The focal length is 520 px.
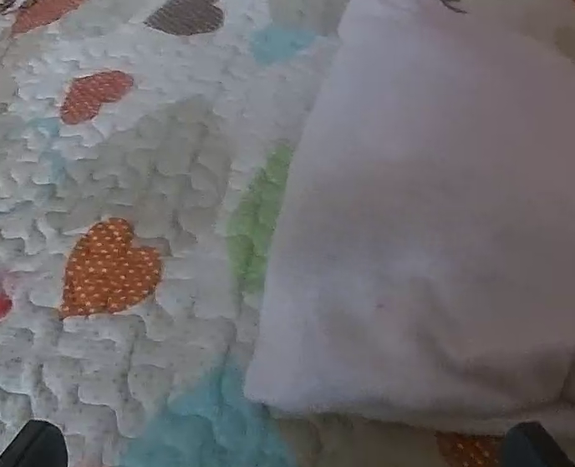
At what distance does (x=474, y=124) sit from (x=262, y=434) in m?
0.162

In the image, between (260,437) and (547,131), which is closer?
(260,437)

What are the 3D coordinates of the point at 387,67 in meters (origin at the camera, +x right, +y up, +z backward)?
(0.049, 0.082, -0.241)

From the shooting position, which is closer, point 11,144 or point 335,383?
point 335,383

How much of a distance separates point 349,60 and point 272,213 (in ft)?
0.293

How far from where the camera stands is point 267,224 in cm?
25.7

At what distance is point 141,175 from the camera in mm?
288

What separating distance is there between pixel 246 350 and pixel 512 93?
18.3cm

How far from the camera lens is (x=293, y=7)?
1.291 feet

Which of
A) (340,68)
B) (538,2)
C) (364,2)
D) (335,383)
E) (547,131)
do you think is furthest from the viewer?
(538,2)

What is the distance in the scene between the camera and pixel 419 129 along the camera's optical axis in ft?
0.706

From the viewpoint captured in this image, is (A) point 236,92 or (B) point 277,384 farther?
(A) point 236,92

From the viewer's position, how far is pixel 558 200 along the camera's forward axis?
0.654 ft

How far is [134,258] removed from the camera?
250 mm

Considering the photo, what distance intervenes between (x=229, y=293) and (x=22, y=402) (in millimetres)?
109

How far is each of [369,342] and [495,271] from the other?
2.27 inches

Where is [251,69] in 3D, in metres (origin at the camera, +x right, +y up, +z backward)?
(-0.024, 0.114, -0.345)

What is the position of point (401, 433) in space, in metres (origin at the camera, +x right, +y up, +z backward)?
(0.045, -0.077, -0.186)

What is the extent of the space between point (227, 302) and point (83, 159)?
0.149 m

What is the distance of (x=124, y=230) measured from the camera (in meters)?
0.262

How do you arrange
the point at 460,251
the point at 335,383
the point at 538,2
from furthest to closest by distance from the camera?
1. the point at 538,2
2. the point at 460,251
3. the point at 335,383

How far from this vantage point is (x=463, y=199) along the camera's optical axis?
7.83 inches

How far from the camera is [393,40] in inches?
10.23
